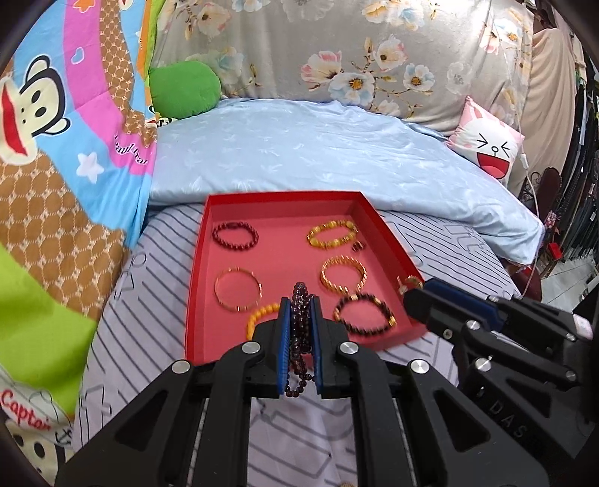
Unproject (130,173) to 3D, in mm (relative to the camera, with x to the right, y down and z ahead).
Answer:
(-322, -134, 338)

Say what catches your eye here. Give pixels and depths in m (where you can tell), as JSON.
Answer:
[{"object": "green cushion", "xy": [184, 90], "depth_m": 0.658}, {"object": "red tray", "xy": [195, 285], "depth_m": 0.209}, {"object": "pale blue quilt", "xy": [318, 150], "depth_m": 0.510}, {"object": "floral pillow", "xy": [374, 56], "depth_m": 0.740}, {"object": "dark purple bead bracelet", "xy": [300, 337]}, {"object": "pink cartoon cushion", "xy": [487, 146], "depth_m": 0.727}]

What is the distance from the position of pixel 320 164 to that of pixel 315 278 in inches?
10.63

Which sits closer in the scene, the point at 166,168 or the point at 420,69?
the point at 166,168

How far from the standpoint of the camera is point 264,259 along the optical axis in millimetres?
295

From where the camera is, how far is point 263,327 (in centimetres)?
9.5

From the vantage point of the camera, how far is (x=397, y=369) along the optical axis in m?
0.070

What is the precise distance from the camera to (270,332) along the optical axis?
9.1 cm

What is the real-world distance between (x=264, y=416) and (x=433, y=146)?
105.1 cm

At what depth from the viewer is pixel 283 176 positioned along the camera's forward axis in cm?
39.4

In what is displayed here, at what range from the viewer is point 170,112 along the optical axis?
655 mm

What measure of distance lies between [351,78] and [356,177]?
765 millimetres

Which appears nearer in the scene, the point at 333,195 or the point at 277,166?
the point at 333,195

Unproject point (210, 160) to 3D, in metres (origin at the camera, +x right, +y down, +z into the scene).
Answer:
(-0.177, -0.164, 0.414)

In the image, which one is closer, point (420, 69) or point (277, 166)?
point (277, 166)

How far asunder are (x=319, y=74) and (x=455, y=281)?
0.991 m

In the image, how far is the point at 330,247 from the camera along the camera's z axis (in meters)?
0.323

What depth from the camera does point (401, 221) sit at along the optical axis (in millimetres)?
389
